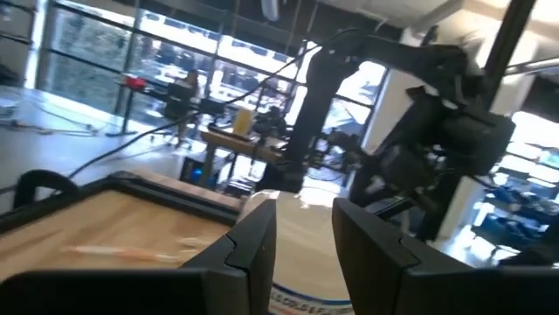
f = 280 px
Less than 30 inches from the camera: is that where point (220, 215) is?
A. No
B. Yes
B. Yes
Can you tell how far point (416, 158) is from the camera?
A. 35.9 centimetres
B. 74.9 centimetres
A. 35.9 centimetres
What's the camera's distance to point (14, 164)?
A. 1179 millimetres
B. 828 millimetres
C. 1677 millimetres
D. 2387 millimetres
D. 2387 millimetres
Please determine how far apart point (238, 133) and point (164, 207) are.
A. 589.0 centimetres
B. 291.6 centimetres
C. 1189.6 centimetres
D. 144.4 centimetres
D. 144.4 centimetres
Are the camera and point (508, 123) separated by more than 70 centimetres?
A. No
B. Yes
A. No
